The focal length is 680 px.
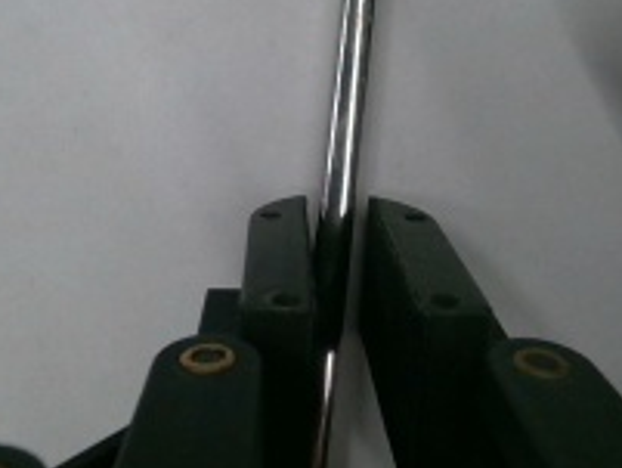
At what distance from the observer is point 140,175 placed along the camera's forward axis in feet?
0.354

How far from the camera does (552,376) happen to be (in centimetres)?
6.5

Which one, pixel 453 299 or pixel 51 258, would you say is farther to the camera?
pixel 51 258

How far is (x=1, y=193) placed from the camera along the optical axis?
0.355 ft

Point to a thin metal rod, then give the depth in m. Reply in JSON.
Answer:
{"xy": [357, 29], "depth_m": 0.106}

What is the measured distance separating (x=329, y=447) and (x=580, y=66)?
7.2cm

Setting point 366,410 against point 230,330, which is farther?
point 366,410

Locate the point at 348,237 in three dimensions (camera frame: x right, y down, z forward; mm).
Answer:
(5, 0, 96)

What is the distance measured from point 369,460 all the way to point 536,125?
59mm

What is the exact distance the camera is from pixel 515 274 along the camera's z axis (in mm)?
109

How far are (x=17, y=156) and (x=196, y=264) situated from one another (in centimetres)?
3.5

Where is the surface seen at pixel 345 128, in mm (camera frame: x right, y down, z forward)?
(5, -17, 107)

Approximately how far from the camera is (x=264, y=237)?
84mm

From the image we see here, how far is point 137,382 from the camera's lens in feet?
0.360

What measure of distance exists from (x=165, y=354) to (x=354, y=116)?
0.181 feet

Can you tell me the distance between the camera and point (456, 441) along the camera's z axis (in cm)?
7.2

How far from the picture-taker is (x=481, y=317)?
6.9 centimetres
